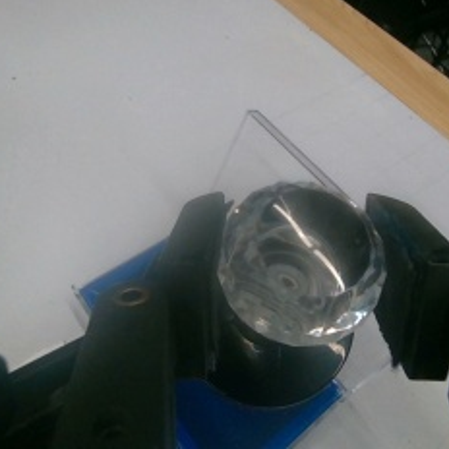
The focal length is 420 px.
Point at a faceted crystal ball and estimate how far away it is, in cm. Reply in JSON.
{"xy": [302, 273], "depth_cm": 8.8}
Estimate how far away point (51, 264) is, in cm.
25.7
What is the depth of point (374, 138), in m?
0.350
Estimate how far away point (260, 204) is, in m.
0.095
